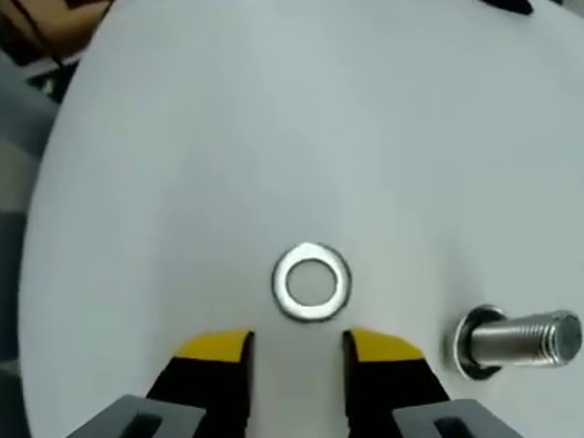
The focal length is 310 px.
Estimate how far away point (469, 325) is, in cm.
11.3
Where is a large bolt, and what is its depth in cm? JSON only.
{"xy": [490, 341], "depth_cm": 9.3}
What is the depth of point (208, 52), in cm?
20.1
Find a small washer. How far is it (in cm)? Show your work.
Pixel: (304, 252)
Endpoints: (272, 282), (350, 282)
Span in the image = 350 − 272 = 78 px
Actual span ≈ 3.5 cm
Depth = focal length × actual span ÷ span in the image = 310 × 3.5 ÷ 78 = 13.9 cm
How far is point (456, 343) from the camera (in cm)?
11.2
